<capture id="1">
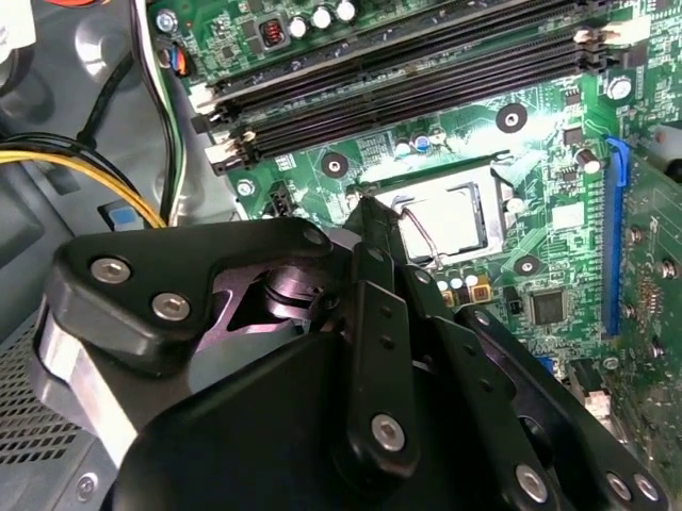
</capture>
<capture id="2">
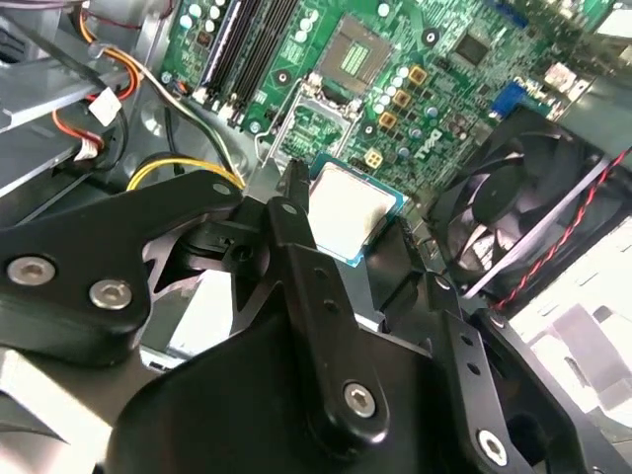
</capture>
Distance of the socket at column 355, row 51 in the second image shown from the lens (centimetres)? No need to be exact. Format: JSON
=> {"result_cm": 27}
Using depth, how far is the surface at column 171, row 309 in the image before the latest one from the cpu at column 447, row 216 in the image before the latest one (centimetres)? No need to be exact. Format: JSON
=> {"result_cm": 14}
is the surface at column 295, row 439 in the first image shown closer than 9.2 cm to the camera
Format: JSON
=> {"result": true}
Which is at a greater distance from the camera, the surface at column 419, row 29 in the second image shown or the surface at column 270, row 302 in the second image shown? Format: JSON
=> {"result": "surface at column 419, row 29 in the second image shown"}
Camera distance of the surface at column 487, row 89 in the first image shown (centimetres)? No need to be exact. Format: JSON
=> {"result_cm": 16}
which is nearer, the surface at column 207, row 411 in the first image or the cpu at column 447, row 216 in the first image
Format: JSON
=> {"result": "surface at column 207, row 411 in the first image"}
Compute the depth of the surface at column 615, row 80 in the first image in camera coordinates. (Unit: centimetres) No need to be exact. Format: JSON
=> {"result_cm": 16}
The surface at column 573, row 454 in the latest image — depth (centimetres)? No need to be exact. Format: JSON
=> {"result_cm": 8}
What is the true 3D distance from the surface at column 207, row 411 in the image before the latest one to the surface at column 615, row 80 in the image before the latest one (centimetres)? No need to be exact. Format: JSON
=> {"result_cm": 18}
